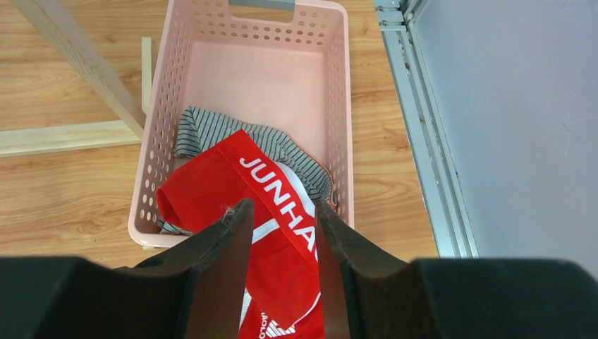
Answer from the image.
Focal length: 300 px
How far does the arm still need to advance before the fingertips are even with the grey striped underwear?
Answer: 17.8cm
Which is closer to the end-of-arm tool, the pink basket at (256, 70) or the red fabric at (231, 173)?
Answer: the red fabric
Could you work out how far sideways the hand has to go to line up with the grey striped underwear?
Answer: left: 9.8cm
